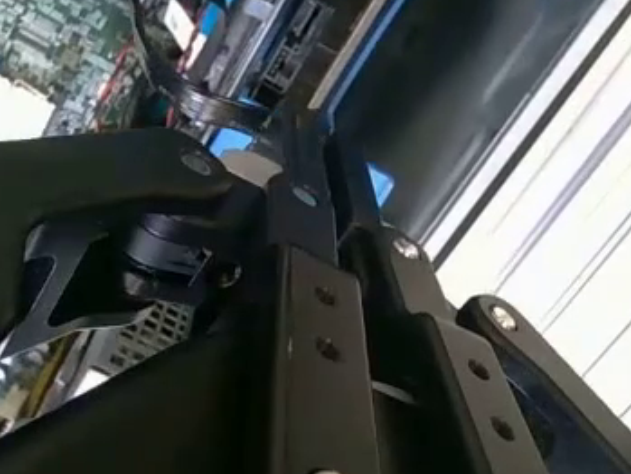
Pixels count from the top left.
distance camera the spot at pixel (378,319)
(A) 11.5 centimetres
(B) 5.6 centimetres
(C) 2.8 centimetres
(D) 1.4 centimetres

(A) 11.5 centimetres

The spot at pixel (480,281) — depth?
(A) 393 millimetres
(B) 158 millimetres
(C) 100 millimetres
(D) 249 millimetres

(A) 393 millimetres

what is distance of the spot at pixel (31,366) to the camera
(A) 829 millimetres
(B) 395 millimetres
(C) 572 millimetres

(B) 395 millimetres

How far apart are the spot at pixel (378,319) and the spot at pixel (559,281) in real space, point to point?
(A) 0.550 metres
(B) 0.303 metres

(B) 0.303 metres

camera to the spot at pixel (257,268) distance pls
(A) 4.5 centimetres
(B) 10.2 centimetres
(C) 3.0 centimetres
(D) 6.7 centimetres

(B) 10.2 centimetres

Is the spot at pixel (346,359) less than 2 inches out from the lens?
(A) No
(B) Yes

(A) No

